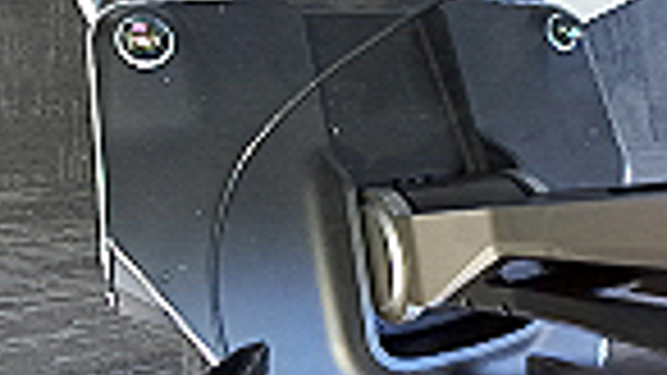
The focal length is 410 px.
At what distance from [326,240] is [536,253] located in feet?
0.694

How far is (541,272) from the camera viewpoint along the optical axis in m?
0.297

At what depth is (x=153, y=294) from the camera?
36.2 centimetres

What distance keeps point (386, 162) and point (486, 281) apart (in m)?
0.228

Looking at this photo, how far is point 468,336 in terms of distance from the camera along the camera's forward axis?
444mm

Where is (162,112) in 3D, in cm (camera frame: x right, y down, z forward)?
(-17.0, -7.5, 40.0)

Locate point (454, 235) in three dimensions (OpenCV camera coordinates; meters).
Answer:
(0.085, 0.034, 0.291)

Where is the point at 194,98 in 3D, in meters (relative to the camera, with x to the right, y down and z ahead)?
(-0.142, -0.091, 0.413)

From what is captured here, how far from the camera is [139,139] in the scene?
38.9 centimetres

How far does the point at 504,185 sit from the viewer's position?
41.0cm

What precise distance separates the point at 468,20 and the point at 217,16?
330 millimetres

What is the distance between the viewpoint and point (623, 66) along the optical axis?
1023 millimetres

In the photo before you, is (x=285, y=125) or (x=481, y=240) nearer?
(x=481, y=240)

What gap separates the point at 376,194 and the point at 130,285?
241 mm

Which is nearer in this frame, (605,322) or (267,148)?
(605,322)

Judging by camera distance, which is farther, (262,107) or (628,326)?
(262,107)

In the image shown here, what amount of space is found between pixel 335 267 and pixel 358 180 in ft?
0.378

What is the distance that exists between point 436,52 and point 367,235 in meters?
0.305

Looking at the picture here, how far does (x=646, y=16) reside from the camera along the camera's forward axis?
3.489 ft

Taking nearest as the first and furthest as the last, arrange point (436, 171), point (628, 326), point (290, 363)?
1. point (628, 326)
2. point (290, 363)
3. point (436, 171)

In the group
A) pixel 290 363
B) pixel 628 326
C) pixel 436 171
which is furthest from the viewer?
pixel 436 171

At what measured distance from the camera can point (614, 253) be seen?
0.197m

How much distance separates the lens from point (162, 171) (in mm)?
388
